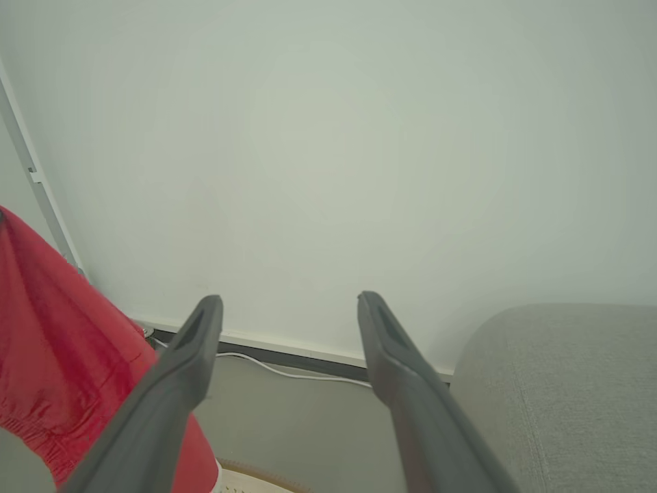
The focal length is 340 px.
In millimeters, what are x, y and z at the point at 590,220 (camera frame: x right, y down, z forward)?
(391, -37, 548)

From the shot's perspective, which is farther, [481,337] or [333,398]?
[333,398]

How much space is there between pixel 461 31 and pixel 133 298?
0.951m

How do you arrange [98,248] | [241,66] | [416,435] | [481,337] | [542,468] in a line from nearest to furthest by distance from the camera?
[416,435], [542,468], [481,337], [241,66], [98,248]

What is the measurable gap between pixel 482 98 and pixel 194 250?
24.75 inches

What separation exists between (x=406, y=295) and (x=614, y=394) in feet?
1.275

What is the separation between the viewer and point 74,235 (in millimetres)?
848

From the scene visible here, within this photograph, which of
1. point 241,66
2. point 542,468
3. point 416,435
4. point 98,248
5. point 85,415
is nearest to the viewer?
point 416,435

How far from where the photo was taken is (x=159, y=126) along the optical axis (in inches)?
25.64

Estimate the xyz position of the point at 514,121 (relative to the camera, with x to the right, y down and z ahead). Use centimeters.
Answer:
(25.9, -17.5, 51.8)

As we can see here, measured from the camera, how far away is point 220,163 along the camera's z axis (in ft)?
2.150

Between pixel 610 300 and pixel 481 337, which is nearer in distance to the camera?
pixel 481 337

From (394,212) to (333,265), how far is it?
0.162 metres

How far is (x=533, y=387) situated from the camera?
0.344 meters

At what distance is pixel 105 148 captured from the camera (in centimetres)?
70.3

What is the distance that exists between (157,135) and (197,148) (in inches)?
3.65

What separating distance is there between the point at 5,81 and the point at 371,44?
795 mm

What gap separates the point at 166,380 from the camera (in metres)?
0.073

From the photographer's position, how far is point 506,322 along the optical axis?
0.456 metres

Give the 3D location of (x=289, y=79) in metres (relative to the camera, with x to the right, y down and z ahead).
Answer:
(-0.066, -0.271, 0.563)

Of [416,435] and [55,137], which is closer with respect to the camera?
[416,435]

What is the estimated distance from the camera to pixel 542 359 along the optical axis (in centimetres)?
37.2

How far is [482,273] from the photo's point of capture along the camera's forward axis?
2.055 feet
